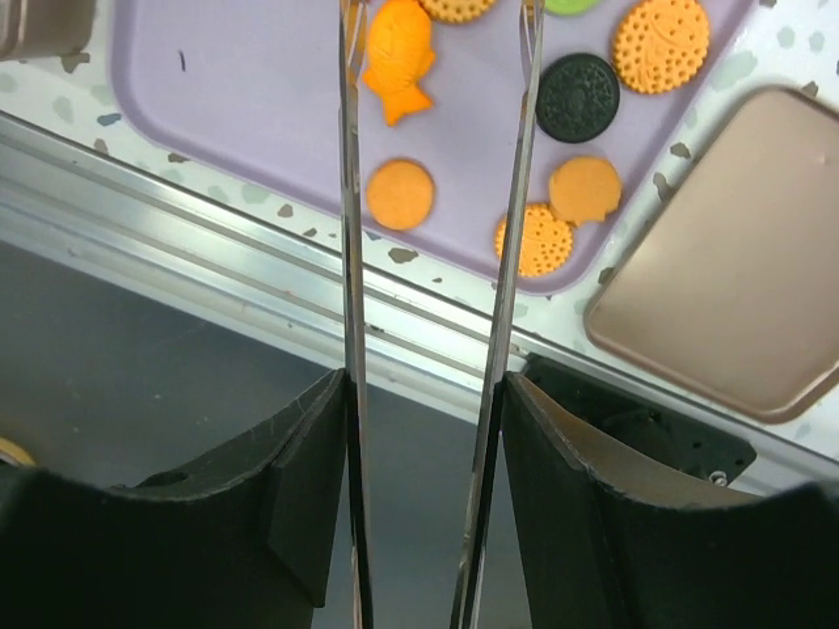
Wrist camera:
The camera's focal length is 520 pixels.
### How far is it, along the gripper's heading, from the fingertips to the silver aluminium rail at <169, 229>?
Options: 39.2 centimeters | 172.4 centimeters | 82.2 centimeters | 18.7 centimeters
18.7 centimeters

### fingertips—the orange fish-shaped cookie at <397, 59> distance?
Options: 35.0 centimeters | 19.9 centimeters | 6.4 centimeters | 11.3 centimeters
19.9 centimeters

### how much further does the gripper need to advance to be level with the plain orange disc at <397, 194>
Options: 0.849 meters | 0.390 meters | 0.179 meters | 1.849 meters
0.179 meters

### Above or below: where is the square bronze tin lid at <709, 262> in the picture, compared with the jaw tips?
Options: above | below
above

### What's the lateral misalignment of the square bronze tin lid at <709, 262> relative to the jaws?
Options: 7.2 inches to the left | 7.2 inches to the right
7.2 inches to the right

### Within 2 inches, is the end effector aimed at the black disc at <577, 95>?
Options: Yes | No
No

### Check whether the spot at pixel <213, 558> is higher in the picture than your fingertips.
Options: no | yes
no

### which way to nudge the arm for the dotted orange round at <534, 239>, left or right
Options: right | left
right

